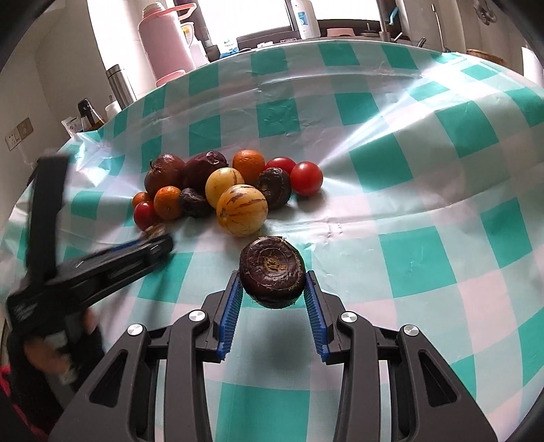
After a horizontal flip of the image, would the large orange at column 167, row 206 sit on the left side of the dark round fruit at column 272, row 269? -> No.
To push the large orange at column 167, row 206 toward the dark round fruit at column 272, row 269, should I put my hand on the left or right side of the large orange at column 167, row 206, as seen from the camera? -> Left.
